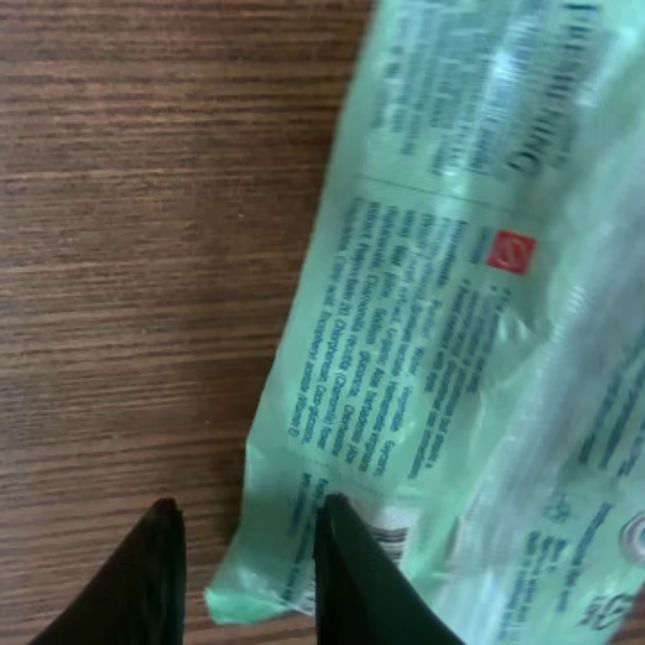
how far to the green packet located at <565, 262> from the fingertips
Close to 0.068 m.
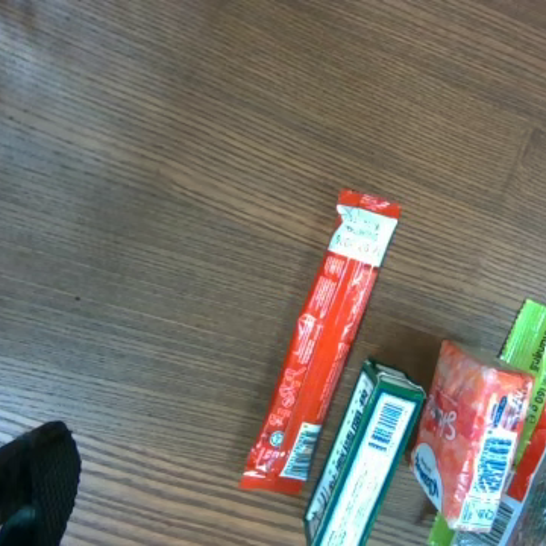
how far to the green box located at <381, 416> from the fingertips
Close to 0.134 m.
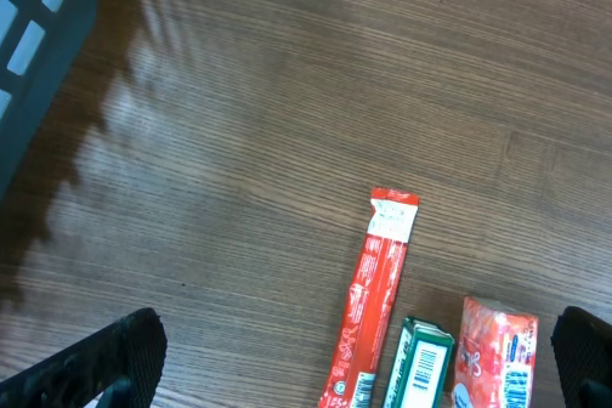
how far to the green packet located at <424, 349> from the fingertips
Close to 0.146 m.
